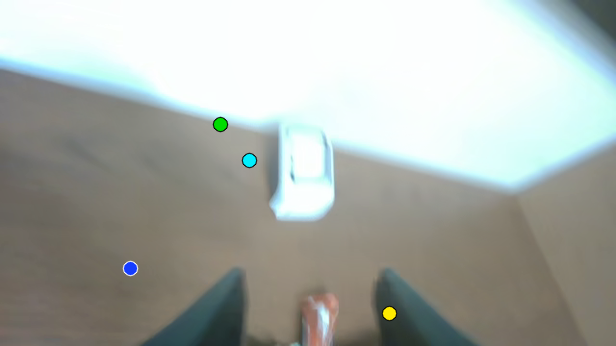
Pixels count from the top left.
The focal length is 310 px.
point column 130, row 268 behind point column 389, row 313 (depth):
27.5 centimetres.
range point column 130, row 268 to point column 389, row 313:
36.2 centimetres.
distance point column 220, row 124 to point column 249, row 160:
7.6 centimetres.
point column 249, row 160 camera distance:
50.8 centimetres.
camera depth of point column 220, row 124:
51.3 centimetres.
